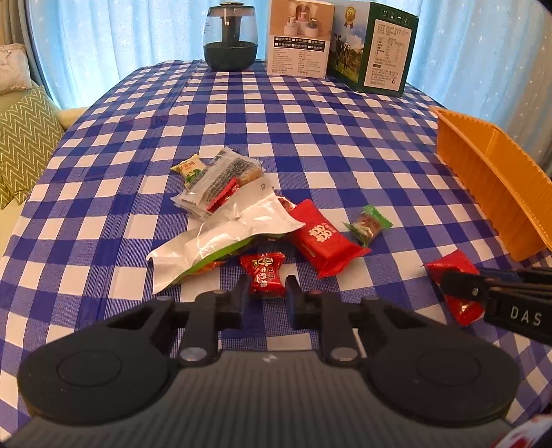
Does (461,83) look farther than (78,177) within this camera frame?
Yes

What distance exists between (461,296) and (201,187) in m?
0.221

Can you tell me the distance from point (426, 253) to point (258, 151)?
0.680 ft

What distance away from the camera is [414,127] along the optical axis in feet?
1.248

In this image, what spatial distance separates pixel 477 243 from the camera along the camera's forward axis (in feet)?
0.696

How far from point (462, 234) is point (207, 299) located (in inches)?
10.43

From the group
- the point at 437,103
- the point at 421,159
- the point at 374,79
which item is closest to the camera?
the point at 421,159

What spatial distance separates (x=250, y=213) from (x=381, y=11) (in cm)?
47.6

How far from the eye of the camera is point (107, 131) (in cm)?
31.1

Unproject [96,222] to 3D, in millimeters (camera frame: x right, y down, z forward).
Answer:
(-160, 5, 202)

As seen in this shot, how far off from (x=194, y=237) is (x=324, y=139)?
219 millimetres

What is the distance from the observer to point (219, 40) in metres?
0.479

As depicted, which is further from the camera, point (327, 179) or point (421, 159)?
point (421, 159)

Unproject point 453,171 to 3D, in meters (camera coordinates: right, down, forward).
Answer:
(0.269, -0.067, 0.301)

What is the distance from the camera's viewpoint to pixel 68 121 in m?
0.813

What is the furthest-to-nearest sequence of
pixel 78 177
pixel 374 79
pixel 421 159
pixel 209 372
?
pixel 374 79
pixel 421 159
pixel 78 177
pixel 209 372

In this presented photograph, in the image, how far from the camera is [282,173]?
26.4 centimetres

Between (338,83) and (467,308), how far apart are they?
51.2cm

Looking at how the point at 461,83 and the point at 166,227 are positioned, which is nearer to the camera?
the point at 166,227

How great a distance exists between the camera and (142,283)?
6.63 inches

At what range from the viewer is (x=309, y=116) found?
0.358m

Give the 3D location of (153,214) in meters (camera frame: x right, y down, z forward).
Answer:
(-0.103, -0.003, 0.214)

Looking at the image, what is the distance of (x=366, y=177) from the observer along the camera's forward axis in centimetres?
26.9
